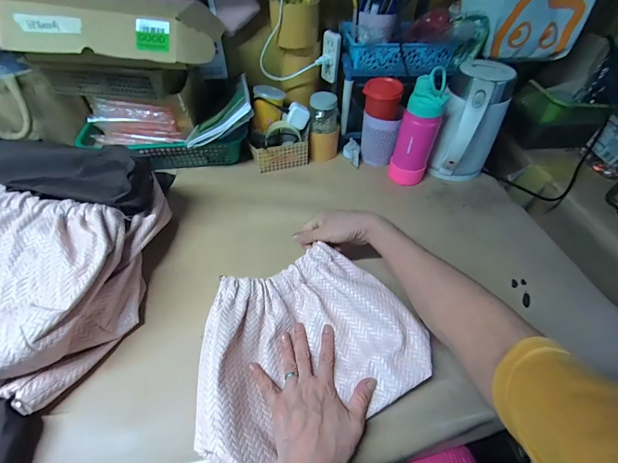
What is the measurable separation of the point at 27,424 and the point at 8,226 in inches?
10.92

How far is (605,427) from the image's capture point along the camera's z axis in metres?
0.186

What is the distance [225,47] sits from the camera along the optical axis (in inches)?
27.79

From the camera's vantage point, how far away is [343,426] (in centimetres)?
31.8

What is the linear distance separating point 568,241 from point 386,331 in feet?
2.135

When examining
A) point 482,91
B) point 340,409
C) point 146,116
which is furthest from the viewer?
point 146,116

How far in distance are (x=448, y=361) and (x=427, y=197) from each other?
349 millimetres

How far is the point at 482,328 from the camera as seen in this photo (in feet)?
0.992

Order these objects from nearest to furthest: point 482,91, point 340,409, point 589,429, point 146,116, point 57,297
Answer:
point 589,429, point 340,409, point 57,297, point 482,91, point 146,116

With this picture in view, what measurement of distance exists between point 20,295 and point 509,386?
576mm

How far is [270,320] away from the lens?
0.414 meters

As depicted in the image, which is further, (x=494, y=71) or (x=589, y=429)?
(x=494, y=71)

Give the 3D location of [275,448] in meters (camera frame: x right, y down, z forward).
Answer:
(-0.037, 0.241, 0.328)

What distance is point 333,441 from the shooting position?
1.010 ft

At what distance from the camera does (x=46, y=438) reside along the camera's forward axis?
0.344 meters

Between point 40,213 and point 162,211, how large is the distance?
165 mm

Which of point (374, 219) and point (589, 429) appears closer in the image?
point (589, 429)

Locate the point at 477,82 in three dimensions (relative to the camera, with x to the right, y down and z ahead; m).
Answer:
(0.309, -0.275, 0.543)

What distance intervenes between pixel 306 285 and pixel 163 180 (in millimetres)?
429

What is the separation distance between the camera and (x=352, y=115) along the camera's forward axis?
0.800 m

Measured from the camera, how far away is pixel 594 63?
71.7cm

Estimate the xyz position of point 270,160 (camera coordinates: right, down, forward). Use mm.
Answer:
(-88, -160, 666)

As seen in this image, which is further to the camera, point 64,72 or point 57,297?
point 64,72
